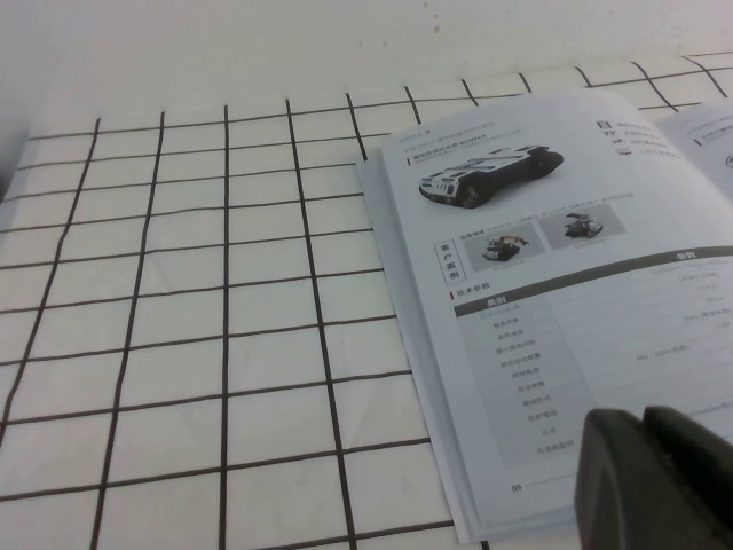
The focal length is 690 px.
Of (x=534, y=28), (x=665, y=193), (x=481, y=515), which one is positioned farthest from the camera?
(x=534, y=28)

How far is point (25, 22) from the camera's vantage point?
0.494m

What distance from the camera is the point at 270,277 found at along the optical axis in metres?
0.400

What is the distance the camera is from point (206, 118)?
0.549 meters

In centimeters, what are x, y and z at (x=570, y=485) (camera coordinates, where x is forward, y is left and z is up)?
(28.0, -8.4, -8.1)

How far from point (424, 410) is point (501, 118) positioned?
22.5 centimetres

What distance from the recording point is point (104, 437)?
1.050 ft

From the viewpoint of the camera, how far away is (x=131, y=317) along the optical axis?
1.247 feet

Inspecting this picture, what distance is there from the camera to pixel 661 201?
1.244 ft

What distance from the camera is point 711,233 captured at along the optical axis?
1.175 feet

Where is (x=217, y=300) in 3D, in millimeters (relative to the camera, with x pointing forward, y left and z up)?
(388, 81, -9)

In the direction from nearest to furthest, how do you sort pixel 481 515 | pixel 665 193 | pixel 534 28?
pixel 481 515 < pixel 665 193 < pixel 534 28

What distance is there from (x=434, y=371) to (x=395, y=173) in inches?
6.11

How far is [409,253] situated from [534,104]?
156mm

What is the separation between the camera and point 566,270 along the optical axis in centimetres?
34.8

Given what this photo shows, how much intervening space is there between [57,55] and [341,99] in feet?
0.704

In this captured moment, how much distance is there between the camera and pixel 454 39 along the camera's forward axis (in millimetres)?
560

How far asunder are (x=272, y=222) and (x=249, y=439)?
0.549 feet

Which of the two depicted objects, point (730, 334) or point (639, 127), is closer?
point (730, 334)

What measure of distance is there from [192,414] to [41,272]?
0.155 m

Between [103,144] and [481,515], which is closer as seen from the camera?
[481,515]

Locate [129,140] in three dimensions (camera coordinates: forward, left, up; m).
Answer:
(0.528, 0.176, 0.109)
